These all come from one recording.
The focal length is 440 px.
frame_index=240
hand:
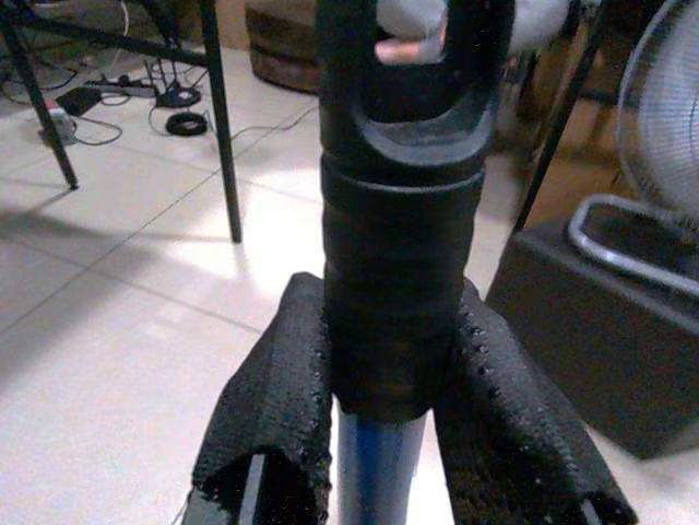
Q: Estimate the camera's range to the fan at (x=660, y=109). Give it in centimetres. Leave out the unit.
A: 60.6
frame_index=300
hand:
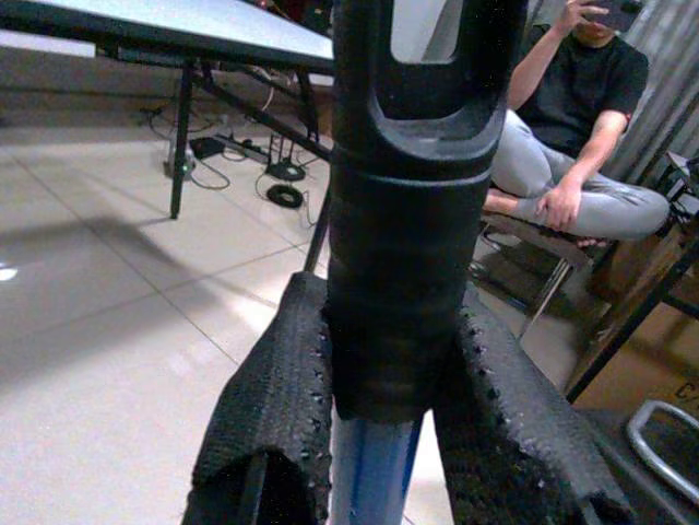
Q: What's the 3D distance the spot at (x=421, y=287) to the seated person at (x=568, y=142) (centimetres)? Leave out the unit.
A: 148.0
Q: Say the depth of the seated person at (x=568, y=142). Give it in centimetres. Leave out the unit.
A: 134.5
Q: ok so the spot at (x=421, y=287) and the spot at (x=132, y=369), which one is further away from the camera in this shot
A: spot at (x=132, y=369)
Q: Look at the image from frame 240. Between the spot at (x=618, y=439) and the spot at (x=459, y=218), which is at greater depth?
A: spot at (x=618, y=439)
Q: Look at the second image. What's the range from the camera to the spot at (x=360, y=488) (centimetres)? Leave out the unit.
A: 10.0
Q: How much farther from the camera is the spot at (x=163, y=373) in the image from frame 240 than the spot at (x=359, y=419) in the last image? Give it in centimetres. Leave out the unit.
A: 76.1
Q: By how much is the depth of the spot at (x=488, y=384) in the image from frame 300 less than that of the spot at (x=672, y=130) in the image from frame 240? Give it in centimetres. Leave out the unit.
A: 53.8
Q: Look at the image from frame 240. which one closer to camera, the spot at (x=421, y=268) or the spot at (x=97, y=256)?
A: spot at (x=421, y=268)
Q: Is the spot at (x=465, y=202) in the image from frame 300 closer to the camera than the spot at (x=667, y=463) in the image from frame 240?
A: Yes
